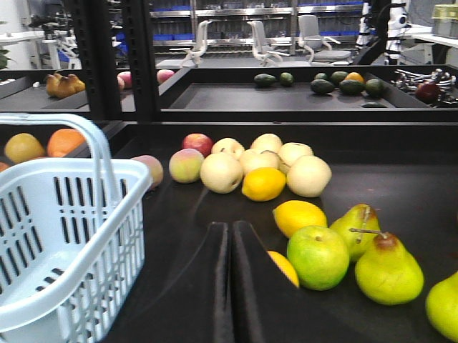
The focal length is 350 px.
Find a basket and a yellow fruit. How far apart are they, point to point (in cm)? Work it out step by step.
Basket: at (72, 250), depth ≈ 54.6 cm
Yellow fruit: at (293, 214), depth ≈ 54.6 cm
Offset in the image plane ≈ 34.3 cm
Depth offset = 54.6 - 54.6 = 0.0 cm
Total distance = √(offset in the image plane² + depth offset²) = √(34.3² + 0.0²) = 34.3 cm
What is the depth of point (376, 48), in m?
2.449
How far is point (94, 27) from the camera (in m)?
0.917
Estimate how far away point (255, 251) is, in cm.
9.5
